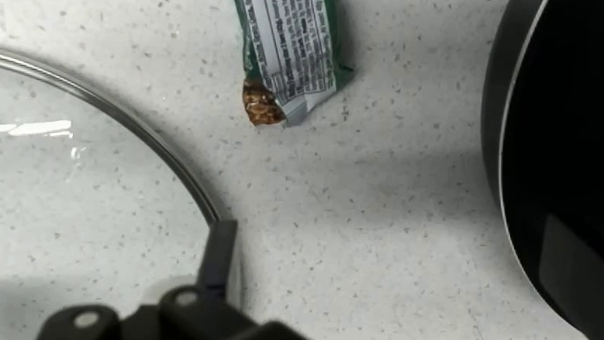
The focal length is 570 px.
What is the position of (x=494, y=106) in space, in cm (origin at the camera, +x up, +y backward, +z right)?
(2.7, -24.1, 8.1)

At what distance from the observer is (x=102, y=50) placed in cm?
25.5

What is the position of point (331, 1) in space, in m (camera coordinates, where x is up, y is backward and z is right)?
(0.070, -0.236, 0.012)

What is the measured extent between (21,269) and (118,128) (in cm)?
10.0

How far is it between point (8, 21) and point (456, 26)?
202 mm

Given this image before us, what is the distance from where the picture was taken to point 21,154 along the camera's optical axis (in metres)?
0.272

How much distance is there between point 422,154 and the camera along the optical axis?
0.297m

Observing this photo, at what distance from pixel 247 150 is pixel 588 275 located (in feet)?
0.588

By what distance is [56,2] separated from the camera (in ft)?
0.801

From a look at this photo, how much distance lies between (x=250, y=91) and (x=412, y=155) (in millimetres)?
95

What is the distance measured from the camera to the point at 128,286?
0.312 metres

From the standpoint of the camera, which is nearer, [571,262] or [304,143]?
[571,262]

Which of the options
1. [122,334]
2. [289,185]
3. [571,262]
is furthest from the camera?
[289,185]

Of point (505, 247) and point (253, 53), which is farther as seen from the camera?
point (505, 247)

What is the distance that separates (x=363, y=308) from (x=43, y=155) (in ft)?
0.646

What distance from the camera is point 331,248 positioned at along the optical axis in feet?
1.037

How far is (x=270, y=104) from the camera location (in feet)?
0.854

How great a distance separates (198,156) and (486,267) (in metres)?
0.180

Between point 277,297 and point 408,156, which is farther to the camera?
point 277,297

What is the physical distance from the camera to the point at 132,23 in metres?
0.251

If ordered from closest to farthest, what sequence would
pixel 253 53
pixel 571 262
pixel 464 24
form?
pixel 571 262, pixel 253 53, pixel 464 24

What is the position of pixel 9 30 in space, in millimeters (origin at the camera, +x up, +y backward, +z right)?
(61, -247, -129)

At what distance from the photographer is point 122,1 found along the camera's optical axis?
24.7cm
